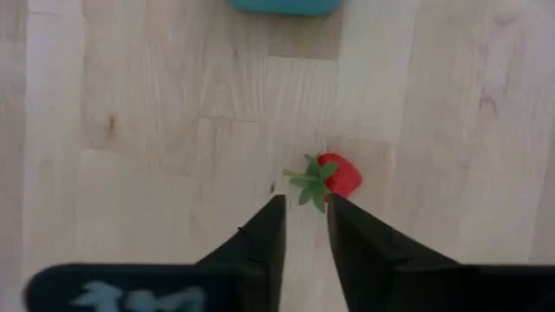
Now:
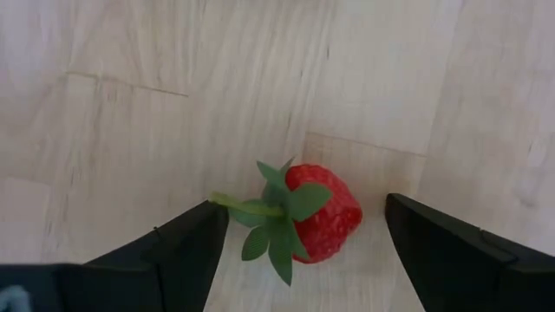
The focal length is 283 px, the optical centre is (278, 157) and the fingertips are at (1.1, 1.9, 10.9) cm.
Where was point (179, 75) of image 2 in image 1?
[256, 112]
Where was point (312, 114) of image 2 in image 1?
[330, 128]
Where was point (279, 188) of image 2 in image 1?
[315, 166]
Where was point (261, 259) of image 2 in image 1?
[308, 203]
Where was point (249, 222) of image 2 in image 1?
[300, 185]
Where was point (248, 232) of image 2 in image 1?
[301, 190]
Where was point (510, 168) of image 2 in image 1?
[449, 148]
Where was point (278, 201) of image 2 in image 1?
[315, 172]
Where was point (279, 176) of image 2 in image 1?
[314, 160]
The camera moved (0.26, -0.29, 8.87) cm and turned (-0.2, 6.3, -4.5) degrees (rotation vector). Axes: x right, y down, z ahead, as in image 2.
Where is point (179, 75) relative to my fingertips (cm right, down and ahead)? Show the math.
In image 1: (256, 112)
Lens distortion: small
Without the rotation = (256, 112) rotated by (0.2, -6.3, 4.5) degrees = (228, 108)
Disparity in x = 228 − 179 = 49 px
Pixels from centre = 228 − 278 = -50 px
Depth = (focal length × move right − pixels from centre × move ahead) ÷ disparity = (283 × 0.26 − (-50) × 8.87) ÷ 49 = (73.58 − (-443.5)) ÷ 49 = 517.08 ÷ 49 = 10.6 cm
Right of the camera = (x − centre x) × depth ÷ focal length = (179 − 278) × 10.6 ÷ 283 = -3.7 cm
Down from the camera = (y − centre y) × depth ÷ focal length = (75 − 157) × 10.6 ÷ 283 = -3.1 cm
From the fingertips = (right, down, depth) − fingertips = (-3.7, -3.1, 10.6) − (1.1, 1.9, 10.9) = (-4.8, -5.0, -0.3) cm
Between the fingers? no
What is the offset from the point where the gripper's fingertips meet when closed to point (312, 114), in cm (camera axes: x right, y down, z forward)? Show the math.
In image 1: (330, 128)
Lens distortion: small
Without the rotation = (330, 128) rotated by (0.2, -6.3, 4.5) degrees = (300, 130)
Disparity in y = 130 − 114 = 16 px
Pixels from centre = 130 − 157 = -27 px
Depth = (focal length × move down − pixels from centre × move ahead) ÷ disparity = (283 × (-0.29) − (-27) × 8.87) ÷ 16 = (-82.07 − (-239.49)) ÷ 16 = 157.42 ÷ 16 = 9.8 cm
Right of the camera = (x − centre x) × depth ÷ focal length = (312 − 278) × 9.8 ÷ 283 = 1.2 cm
Down from the camera = (y − centre y) × depth ÷ focal length = (114 − 157) × 9.8 ÷ 283 = -1.5 cm
From the fingertips = (right, down, depth) − fingertips = (1.2, -1.5, 9.8) − (1.1, 1.9, 10.9) = (0.1, -3.4, -1.1) cm
Between the fingers? no
